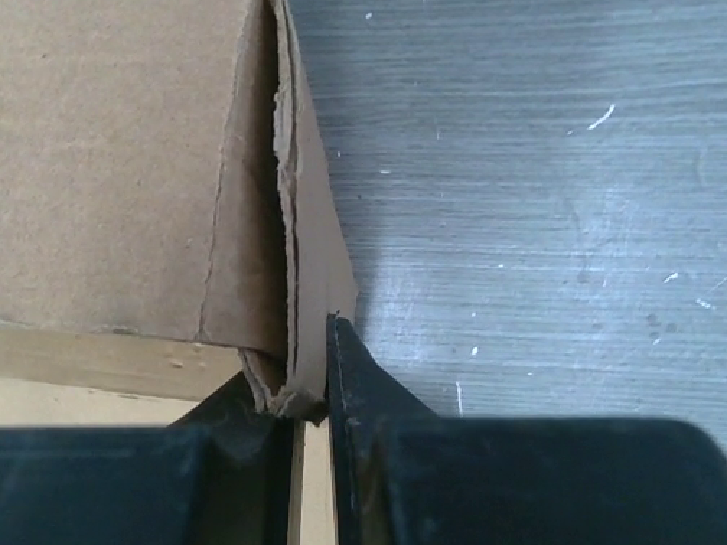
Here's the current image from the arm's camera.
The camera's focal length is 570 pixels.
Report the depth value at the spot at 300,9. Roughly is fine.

9 inches or so.

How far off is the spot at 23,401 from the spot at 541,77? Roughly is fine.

Straight line: 11 inches.

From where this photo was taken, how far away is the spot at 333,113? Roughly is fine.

Looks like 10 inches.

